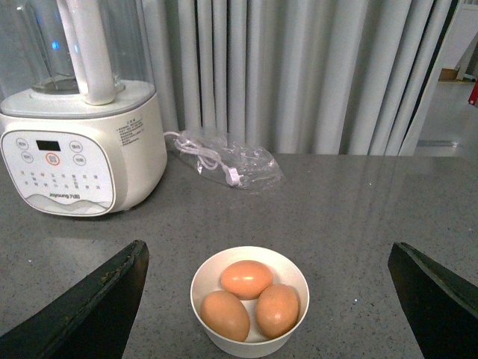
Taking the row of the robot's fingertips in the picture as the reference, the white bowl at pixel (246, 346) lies below it.
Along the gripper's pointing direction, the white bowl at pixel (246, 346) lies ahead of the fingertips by 0.074 meters.
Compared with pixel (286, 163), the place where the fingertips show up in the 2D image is lower.
